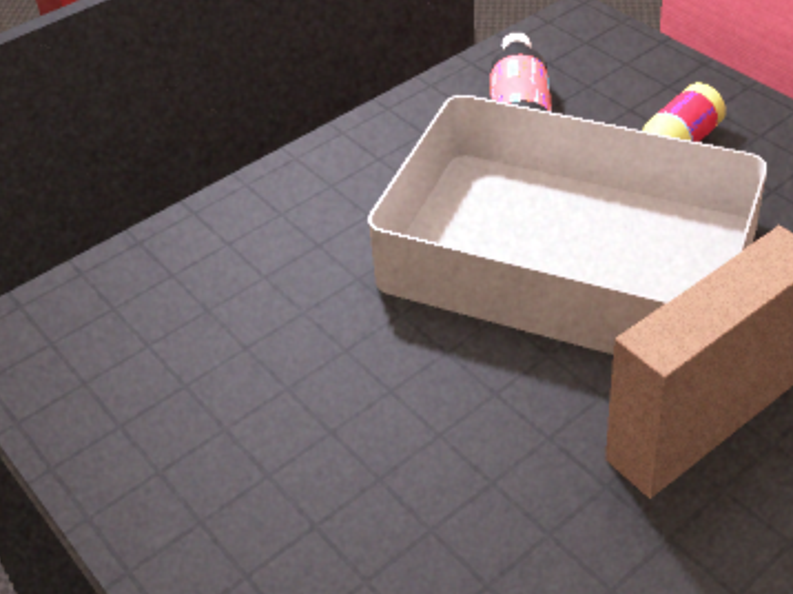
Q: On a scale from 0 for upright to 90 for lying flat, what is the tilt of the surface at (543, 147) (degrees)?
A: 0
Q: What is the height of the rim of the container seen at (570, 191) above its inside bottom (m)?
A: 0.072
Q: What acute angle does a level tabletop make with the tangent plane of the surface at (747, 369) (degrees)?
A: 90
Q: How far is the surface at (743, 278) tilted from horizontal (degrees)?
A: 0
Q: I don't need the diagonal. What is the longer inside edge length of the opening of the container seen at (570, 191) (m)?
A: 0.296
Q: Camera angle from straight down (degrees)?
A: 45
